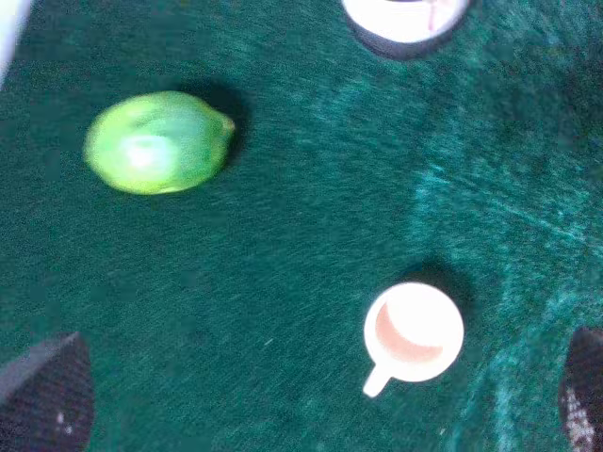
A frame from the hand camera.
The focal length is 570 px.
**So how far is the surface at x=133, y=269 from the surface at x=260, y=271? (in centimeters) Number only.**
9.3

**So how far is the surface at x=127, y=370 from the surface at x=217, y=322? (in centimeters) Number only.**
7.1

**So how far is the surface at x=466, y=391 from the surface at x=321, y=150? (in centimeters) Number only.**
17.0

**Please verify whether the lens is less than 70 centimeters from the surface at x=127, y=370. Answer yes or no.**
Yes

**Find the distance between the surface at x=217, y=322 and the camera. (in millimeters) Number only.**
376

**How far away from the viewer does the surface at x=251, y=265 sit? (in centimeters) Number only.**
37.4

